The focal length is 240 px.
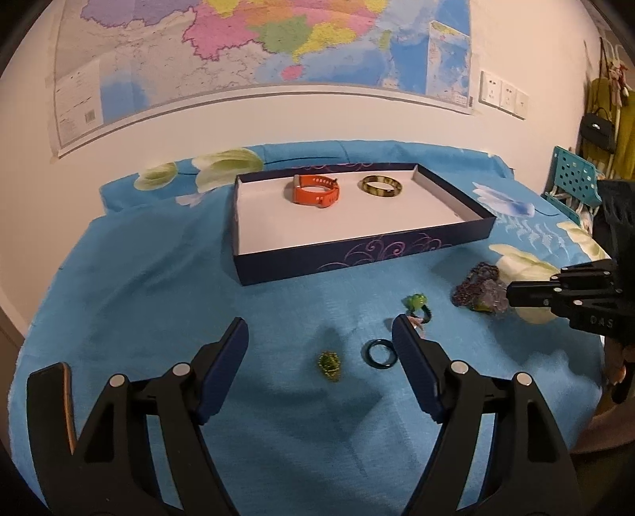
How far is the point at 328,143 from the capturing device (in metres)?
0.408

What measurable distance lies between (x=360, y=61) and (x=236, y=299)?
0.432 m

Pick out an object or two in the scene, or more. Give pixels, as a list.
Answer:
- green ring (330,360)

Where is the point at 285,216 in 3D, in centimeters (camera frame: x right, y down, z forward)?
(-4.0, -4.6, 28.0)

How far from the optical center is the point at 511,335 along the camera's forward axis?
0.492ft

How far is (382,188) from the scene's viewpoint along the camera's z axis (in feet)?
1.157

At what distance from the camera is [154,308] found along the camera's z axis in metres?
0.167

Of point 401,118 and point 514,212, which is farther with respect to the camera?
point 401,118

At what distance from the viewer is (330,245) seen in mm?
194

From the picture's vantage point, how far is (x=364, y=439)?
0.105 m

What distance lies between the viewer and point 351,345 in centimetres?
15.5

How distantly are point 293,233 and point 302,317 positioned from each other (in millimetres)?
107

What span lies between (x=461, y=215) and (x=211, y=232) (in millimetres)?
323

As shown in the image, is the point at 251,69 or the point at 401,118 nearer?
the point at 251,69

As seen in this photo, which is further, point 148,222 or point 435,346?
point 148,222

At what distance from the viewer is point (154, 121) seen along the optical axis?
0.301 metres

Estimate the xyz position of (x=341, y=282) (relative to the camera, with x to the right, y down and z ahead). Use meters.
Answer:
(0.018, 0.022, 0.202)

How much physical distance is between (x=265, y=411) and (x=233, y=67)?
1.461 feet
